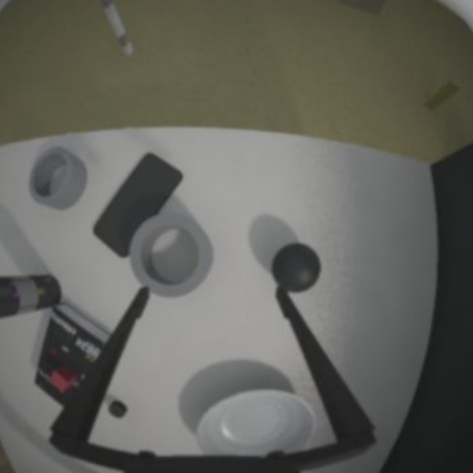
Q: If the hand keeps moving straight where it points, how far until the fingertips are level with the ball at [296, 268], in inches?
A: ~3.9 inches
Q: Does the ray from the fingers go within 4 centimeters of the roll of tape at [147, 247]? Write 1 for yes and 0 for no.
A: 0
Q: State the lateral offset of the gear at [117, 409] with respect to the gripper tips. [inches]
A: left 6.3 inches
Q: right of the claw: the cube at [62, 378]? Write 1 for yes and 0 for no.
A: 0
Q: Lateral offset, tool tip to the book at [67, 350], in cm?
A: left 23.1 centimeters
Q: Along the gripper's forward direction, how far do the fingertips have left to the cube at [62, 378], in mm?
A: ~47 millimeters
